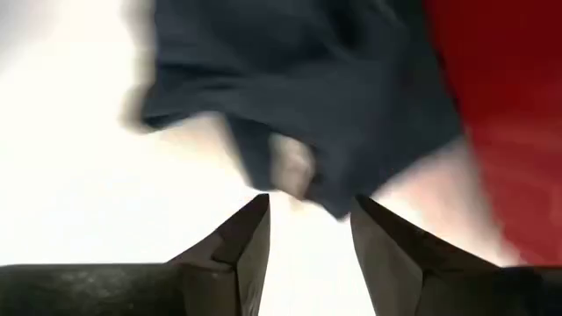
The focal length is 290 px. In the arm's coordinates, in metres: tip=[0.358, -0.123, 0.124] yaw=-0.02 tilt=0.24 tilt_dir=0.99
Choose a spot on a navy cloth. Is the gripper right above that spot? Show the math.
Navy cloth: pixel (244, 65)
Where the gripper would land: (274, 157)
Gap right in the image ≈ -0.023 m
Gap up in the image ≈ 0.071 m
Image right, in the arm's axes = (cos(yaw), sin(yaw)) = (cos(-0.02), sin(-0.02)) = (1.000, -0.020)
Image up, in the arm's axes = (-sin(yaw), cos(yaw)) = (0.020, 1.000)
Move = gap right × image right + gap up × image up = -0.023 × (1.000, -0.020) + 0.071 × (0.020, 1.000) = (-0.022, 0.071) m
Goal = tip + move = (0.358, -0.123) + (-0.022, 0.071) = (0.336, -0.052) m
Distance to move = √((-0.022)² + 0.071²) = 0.074 m
Lined up (within 0.02 m)? 0.074 ≥ 0.02, so no
